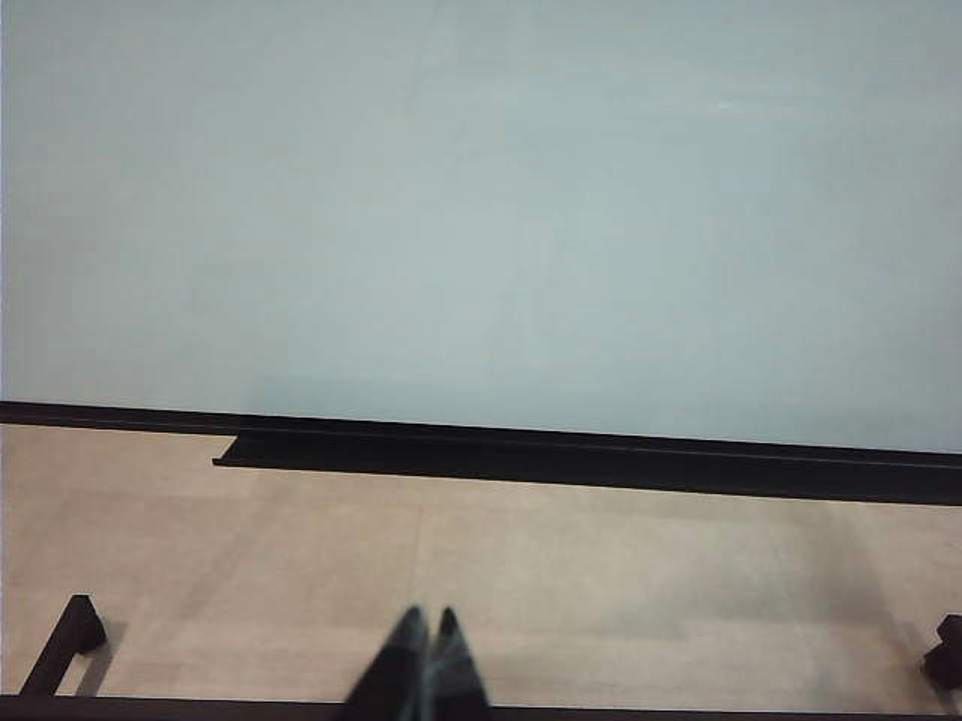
the whiteboard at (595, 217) approach depth from the gripper tips: 17 inches
the whiteboard left/right of gripper: right
